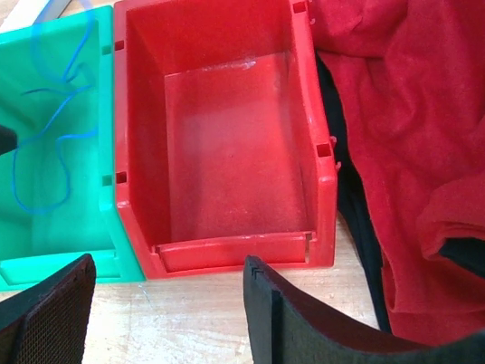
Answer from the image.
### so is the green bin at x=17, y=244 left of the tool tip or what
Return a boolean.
true

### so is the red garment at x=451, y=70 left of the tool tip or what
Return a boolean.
false

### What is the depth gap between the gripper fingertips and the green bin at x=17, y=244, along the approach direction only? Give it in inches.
Something like 3.9 inches.

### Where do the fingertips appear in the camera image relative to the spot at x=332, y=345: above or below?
In the camera image, the fingertips are above the spot at x=332, y=345.

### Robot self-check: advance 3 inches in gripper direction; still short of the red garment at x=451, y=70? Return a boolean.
true

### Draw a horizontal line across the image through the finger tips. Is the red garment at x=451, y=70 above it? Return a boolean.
True.

